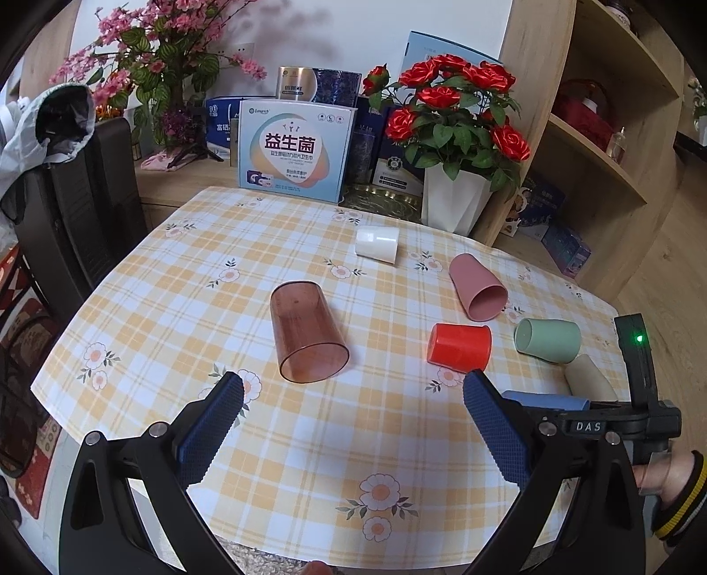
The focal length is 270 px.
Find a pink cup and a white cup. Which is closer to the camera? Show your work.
Pink cup: pixel (472, 294), depth: about 37.1 cm
White cup: pixel (376, 242), depth: about 42.6 cm
Comparison: 37.1 < 42.6
Answer: pink cup
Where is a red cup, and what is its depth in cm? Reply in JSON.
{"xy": [460, 348], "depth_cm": 29.3}
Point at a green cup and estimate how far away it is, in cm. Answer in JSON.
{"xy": [551, 340], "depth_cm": 33.1}
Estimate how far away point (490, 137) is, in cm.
37.9
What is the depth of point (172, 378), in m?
0.24
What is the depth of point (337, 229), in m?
0.51
